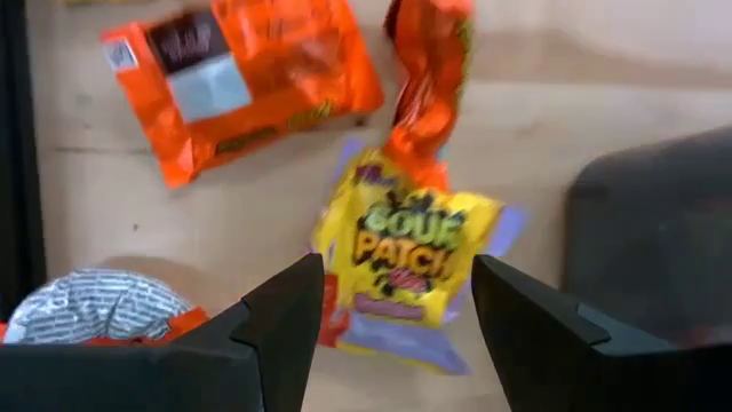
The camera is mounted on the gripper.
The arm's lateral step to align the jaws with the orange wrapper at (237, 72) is 5 centimeters to the left.
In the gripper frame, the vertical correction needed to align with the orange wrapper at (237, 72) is 6 centimeters up.
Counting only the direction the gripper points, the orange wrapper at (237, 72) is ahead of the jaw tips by 3 centimeters.
